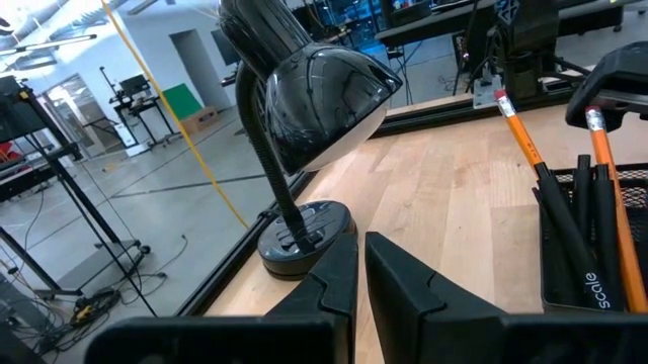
The sideways correction needed to align the end effector with the black desk lamp is 0.3 in to the left.
The planar move that aligns the end effector with the pencil at x=631, y=272 is 6.4 in to the right and 2.1 in down.
The pencil at x=631, y=272 has a depth from the camera of 7.3 in.
